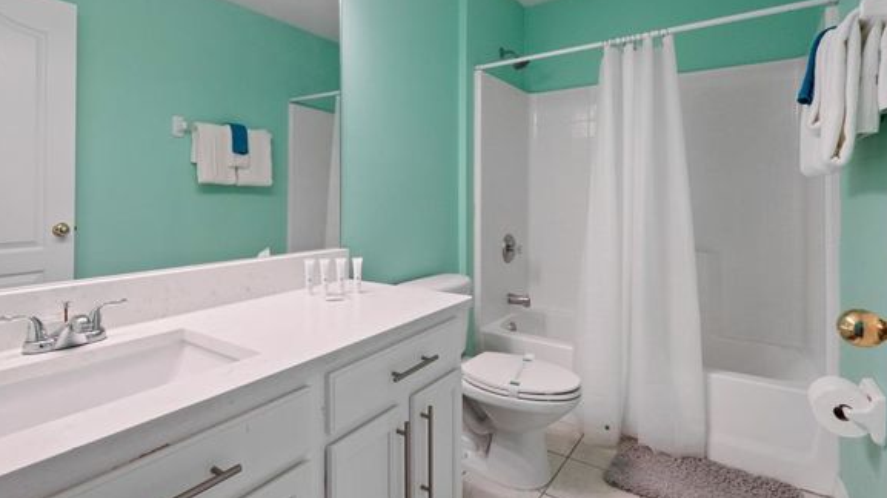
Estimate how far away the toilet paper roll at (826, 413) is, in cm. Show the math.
Edges: (837, 376), (837, 437)
True span ~ 16.9 cm
Span in the image = 437 - 376 = 61 px
Focal length ~ 440 px
Depth = focal length * true span / span in the image = 440 * 16.9 / 61 = 121.9 cm
